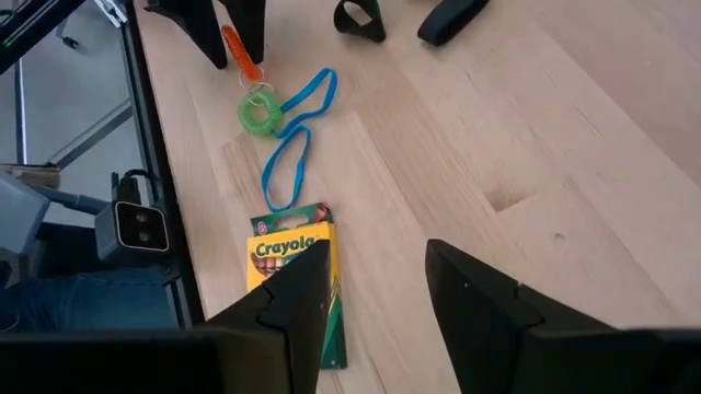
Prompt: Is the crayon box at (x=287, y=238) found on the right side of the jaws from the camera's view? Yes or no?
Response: no

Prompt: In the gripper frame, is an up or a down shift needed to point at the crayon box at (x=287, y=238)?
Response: down

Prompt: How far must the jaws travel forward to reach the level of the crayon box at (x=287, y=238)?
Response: 5.6 in

